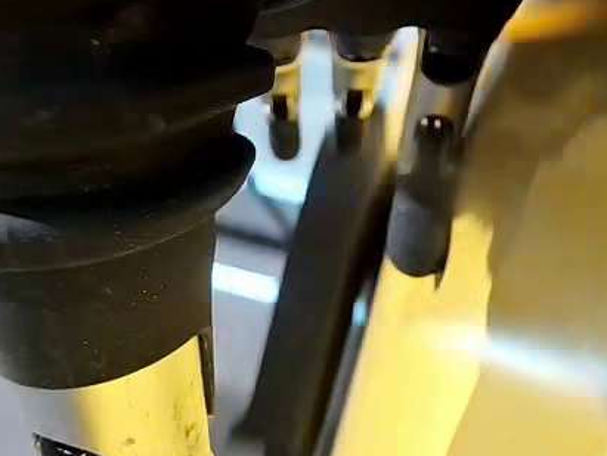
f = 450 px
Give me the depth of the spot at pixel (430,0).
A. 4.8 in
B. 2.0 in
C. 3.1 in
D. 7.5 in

C

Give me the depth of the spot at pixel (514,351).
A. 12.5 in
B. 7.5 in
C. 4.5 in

C

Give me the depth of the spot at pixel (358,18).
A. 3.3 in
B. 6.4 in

A

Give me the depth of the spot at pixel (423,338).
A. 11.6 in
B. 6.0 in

B

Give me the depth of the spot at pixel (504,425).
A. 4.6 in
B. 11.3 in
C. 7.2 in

A

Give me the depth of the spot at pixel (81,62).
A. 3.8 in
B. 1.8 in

B

